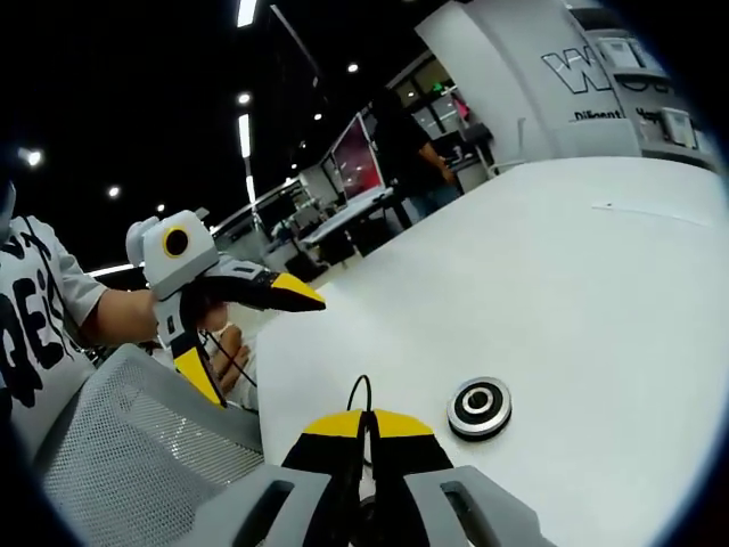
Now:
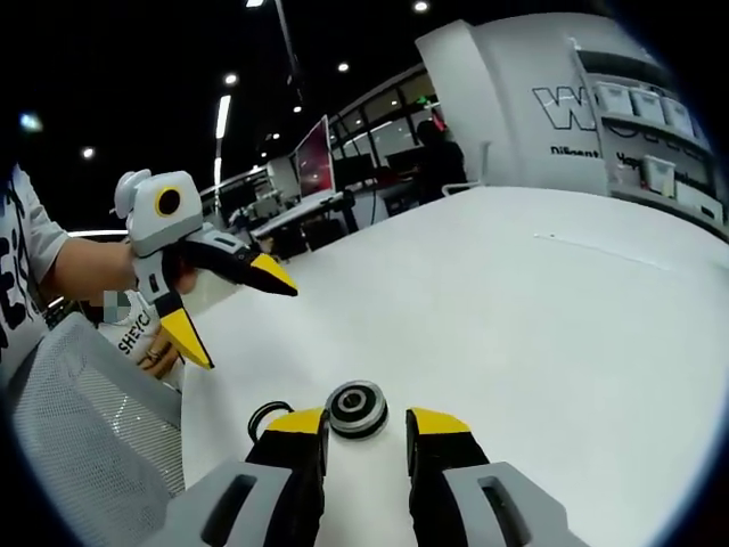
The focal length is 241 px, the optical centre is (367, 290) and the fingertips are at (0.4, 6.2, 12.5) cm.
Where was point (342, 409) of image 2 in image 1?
[467, 410]
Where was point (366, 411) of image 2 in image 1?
[493, 412]
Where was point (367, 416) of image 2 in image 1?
[494, 417]
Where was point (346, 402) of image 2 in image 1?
[471, 403]
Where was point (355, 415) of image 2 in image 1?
[481, 416]
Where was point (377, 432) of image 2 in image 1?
[501, 431]
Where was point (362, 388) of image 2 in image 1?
[488, 386]
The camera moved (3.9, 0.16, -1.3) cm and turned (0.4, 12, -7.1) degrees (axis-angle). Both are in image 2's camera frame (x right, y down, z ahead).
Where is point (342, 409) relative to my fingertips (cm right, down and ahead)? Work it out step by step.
In image 1: (467, 410)
Lens distortion: too large to triangulate
Estimated depth ≈ 14.4 cm
Right of the camera ≈ -1.6 cm
Down from the camera ≈ 7.8 cm
From the fingertips = (right, down, depth) − fingertips = (-1.6, 7.8, 14.4) − (0.4, 6.2, 12.5) = (-2.0, 1.6, 1.9) cm
If I closed now, would that point be between the fingertips? no
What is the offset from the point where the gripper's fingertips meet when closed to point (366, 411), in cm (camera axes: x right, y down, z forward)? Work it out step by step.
In image 1: (493, 412)
Lens distortion: too large to triangulate
Estimated depth ≈ 13.8 cm
Right of the camera ≈ -0.1 cm
Down from the camera ≈ 7.6 cm
From the fingertips = (right, down, depth) − fingertips = (-0.1, 7.6, 13.8) − (0.4, 6.2, 12.5) = (-0.5, 1.4, 1.3) cm
If I closed now, would that point be between the fingertips? maybe
